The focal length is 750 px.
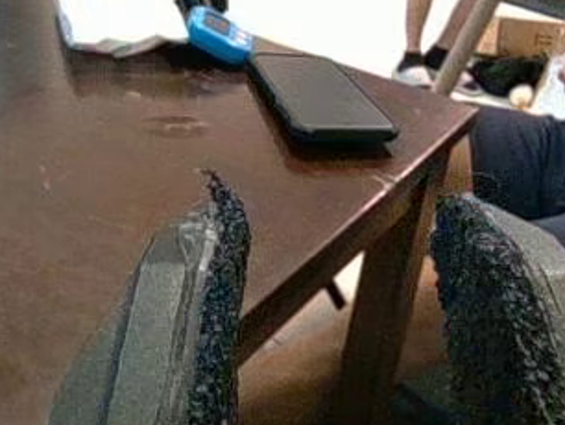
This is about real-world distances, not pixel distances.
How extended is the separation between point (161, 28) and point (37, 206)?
0.749 feet

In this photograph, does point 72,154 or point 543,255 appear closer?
point 543,255

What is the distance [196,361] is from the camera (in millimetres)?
78

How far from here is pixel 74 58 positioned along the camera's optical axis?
55.3 cm

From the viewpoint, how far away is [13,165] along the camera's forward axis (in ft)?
1.347

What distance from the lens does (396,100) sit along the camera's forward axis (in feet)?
1.836

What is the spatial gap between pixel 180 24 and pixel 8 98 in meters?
0.150

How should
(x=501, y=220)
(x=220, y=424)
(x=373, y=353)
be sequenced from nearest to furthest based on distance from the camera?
(x=220, y=424), (x=501, y=220), (x=373, y=353)

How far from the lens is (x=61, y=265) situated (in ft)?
1.122

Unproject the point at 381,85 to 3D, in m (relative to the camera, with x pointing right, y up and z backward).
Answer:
(0.078, 0.100, -0.578)

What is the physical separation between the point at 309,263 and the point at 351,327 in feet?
1.003

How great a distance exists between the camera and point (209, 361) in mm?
79

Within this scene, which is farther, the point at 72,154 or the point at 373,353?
the point at 373,353

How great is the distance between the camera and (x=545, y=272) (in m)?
0.087

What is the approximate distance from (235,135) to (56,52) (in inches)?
6.91

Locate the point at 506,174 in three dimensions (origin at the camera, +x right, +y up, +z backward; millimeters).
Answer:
(282, 49, -935)

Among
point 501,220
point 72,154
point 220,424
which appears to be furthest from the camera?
point 72,154

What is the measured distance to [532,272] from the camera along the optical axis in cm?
8.7

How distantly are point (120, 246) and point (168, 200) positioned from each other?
5.0cm

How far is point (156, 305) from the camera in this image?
8.4 cm

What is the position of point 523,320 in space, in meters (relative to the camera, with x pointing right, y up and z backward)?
(0.026, -0.011, -0.081)

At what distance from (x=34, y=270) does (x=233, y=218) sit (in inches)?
10.15

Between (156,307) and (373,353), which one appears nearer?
(156,307)
